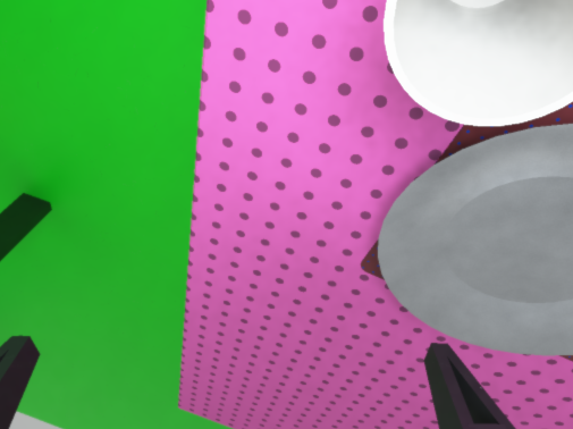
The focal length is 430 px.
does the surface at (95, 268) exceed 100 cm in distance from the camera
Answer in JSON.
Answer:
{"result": true}
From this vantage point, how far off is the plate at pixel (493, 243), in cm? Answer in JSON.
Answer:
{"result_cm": 30.3}
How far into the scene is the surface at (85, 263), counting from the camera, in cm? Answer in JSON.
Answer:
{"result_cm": 192.9}
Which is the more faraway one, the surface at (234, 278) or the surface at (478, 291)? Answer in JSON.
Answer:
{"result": "surface at (234, 278)"}
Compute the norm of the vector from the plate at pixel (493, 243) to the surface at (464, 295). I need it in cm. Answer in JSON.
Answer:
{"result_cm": 5.8}
